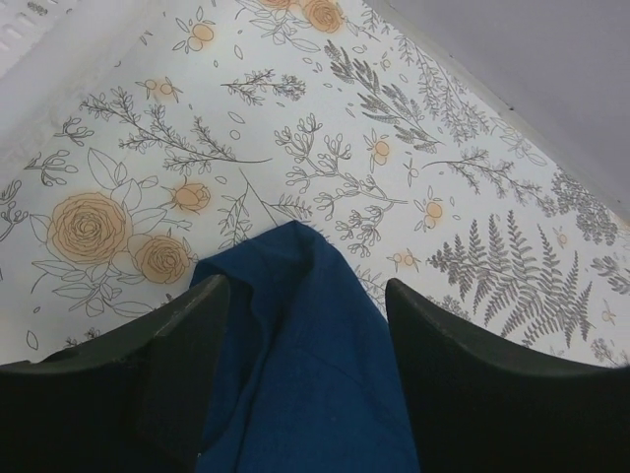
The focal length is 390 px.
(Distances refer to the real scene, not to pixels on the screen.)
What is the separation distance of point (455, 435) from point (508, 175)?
0.28 m

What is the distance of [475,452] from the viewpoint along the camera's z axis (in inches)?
2.80

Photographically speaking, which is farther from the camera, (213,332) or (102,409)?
(213,332)

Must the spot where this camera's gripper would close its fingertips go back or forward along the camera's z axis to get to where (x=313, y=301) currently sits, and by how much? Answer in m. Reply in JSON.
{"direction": "forward", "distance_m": 0.077}

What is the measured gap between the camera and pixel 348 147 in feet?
0.86

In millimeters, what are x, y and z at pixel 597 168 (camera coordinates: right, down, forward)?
(256, -64, 337)

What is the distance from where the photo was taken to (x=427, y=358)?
0.317 ft

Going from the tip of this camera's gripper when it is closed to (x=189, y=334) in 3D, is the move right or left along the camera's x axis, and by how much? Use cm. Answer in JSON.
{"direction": "left", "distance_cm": 3.1}

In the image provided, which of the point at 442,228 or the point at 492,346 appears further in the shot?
the point at 442,228

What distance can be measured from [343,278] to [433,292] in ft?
0.24

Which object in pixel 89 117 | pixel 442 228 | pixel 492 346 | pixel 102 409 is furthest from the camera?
pixel 442 228

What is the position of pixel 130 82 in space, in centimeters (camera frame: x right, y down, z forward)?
(-10.3, -9.2, 22.3)

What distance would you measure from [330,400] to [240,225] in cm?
11.6

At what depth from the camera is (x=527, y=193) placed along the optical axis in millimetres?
307

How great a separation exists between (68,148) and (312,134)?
0.468ft

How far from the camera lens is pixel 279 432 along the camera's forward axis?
21.0cm

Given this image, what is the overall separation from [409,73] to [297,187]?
0.13 m

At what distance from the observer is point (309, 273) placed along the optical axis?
22.7 cm

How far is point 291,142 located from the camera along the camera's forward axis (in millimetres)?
249

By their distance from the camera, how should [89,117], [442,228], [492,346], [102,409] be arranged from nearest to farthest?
1. [102,409]
2. [492,346]
3. [89,117]
4. [442,228]

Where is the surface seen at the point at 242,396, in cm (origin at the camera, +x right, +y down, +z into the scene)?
(-3.5, 8.4, 20.8)

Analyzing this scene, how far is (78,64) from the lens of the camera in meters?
0.12

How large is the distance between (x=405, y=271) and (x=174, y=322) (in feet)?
0.63

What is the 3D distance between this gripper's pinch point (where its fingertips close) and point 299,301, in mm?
76

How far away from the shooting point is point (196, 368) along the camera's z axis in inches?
4.38

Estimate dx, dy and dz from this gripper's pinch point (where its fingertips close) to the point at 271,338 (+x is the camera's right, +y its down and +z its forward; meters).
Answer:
(-0.019, 0.037, 0.067)

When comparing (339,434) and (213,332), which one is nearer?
(213,332)
